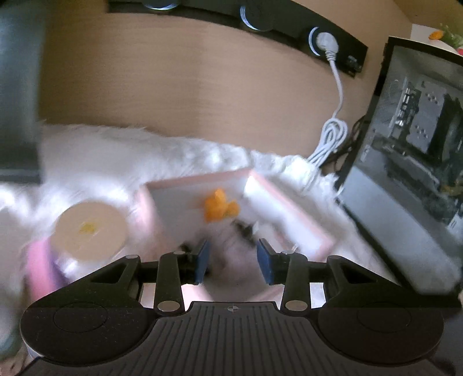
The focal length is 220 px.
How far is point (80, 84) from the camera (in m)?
0.242
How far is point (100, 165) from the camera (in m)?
0.266
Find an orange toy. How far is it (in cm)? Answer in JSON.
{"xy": [216, 205], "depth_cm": 33.1}
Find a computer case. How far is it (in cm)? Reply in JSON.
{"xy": [411, 150], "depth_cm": 29.3}
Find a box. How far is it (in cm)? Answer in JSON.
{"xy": [292, 214], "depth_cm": 31.2}
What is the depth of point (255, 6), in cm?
23.1
